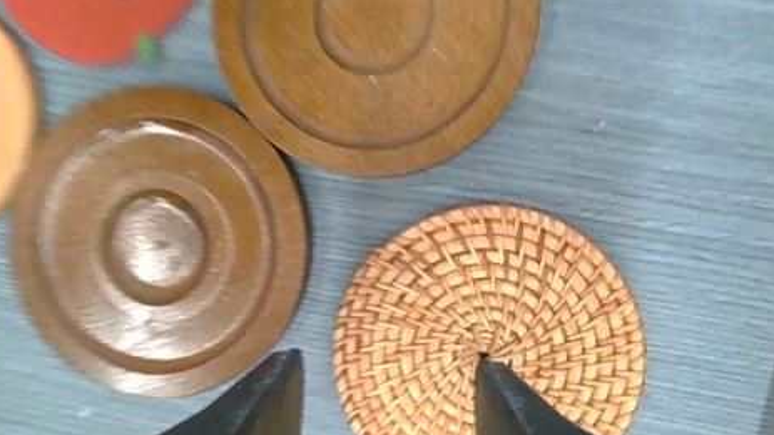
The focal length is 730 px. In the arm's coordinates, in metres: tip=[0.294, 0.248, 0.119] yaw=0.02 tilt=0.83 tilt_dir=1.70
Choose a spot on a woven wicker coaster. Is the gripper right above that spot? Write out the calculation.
Woven wicker coaster: at (493, 285)
Going straight down, the gripper lands at: (423, 322)
Offset right in the picture ≈ 0.024 m
Offset up in the picture ≈ 0.014 m
Picture right, in the arm's axes = (cos(yaw), sin(yaw)) = (cos(0.02), sin(0.02)) = (1.000, 0.020)
Picture up, in the arm's axes = (-sin(yaw), cos(yaw)) = (-0.020, 1.000)
Move = offset right × picture right + offset up × picture up = 0.024 × (1.000, 0.020) + 0.014 × (-0.020, 1.000) = (0.024, 0.014) m
New position = tip + move = (0.294, 0.248) + (0.024, 0.014) = (0.318, 0.262) m
Distance to move = √(0.024² + 0.014²) = 0.028 m
Lined up (within 0.02 m)? 0.028 ≥ 0.02, so no
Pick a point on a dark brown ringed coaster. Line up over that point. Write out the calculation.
Dark brown ringed coaster: at (159, 240)
Going straight down, the gripper lands at: (423, 322)
Offset right in the picture ≈ -0.093 m
Offset up in the picture ≈ 0.028 m
Picture right, in the arm's axes = (cos(yaw), sin(yaw)) = (cos(0.02), sin(0.02)) = (1.000, 0.020)
Picture up, in the arm's axes = (-sin(yaw), cos(yaw)) = (-0.020, 1.000)
Move = offset right × picture right + offset up × picture up = -0.093 × (1.000, 0.020) + 0.028 × (-0.020, 1.000) = (-0.094, 0.026) m
New position = tip + move = (0.294, 0.248) + (-0.094, 0.026) = (0.200, 0.274) m
Distance to move = √((-0.094)² + 0.026²) = 0.098 m
Already lined up (within 0.02 m)? 0.098 ≥ 0.02, so no
